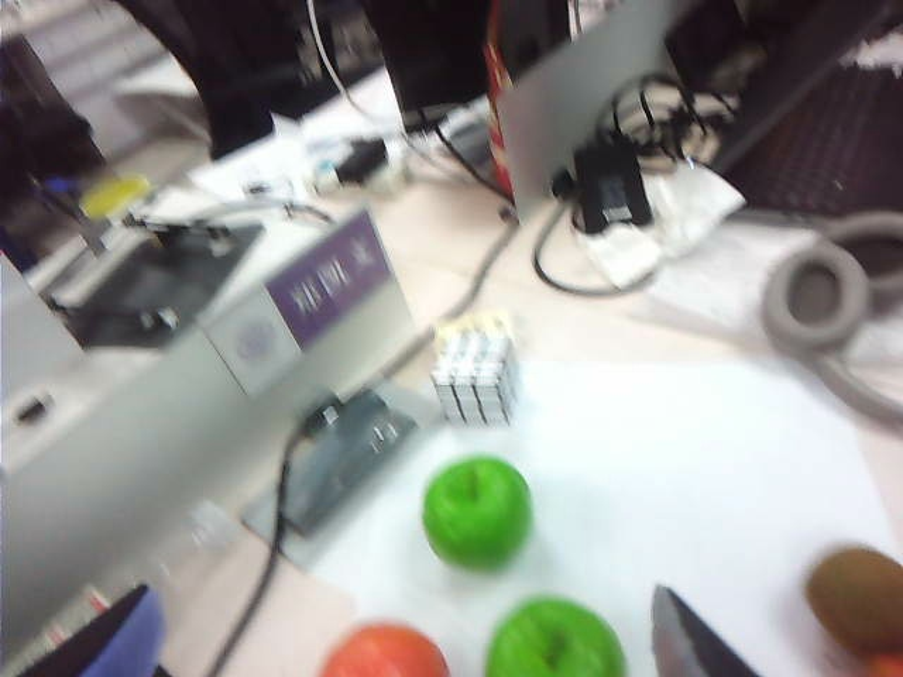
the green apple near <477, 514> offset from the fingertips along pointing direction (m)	0.250
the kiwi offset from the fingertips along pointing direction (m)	0.183
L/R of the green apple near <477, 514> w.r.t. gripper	right
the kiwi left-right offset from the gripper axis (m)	right: 0.225
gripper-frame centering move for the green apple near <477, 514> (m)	right: 0.016, down: 0.226
